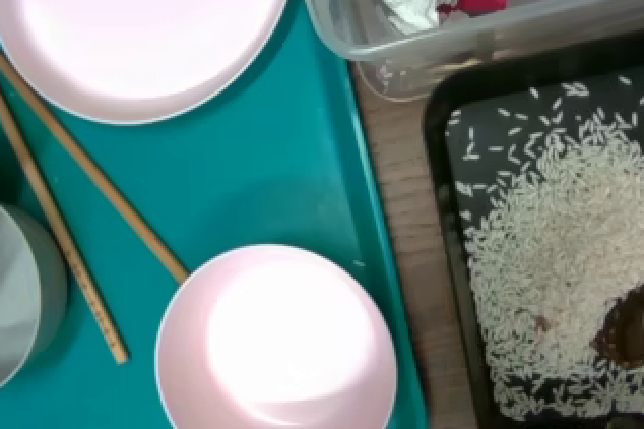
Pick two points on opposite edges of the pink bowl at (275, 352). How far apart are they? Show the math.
Real size ≈ 11.7 cm
Edge pixels: (157, 369), (395, 369)
Size in the image = 395 - 157 = 238 px
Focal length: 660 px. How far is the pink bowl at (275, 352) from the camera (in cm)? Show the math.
Depth = focal length × real size / size in the image = 660 × 11.7 / 238 = 32.4 cm
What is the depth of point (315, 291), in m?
0.34
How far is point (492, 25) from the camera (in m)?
0.24
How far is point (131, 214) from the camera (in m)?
0.38
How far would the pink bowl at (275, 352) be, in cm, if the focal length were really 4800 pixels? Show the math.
Depth = focal length × real size / size in the image = 4800 × 11.7 / 238 = 236.0 cm
